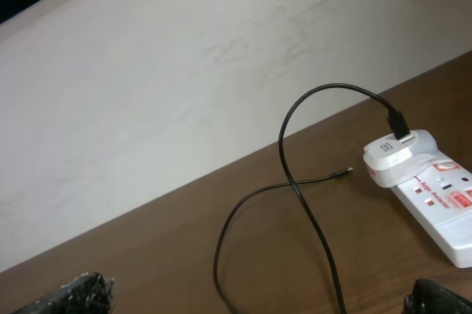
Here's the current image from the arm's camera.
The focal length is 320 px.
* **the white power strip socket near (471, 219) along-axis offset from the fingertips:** 5.9 inches
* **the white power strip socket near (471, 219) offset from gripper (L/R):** Right: 6.7 inches
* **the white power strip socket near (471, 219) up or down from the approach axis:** Down
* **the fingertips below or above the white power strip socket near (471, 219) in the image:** Below
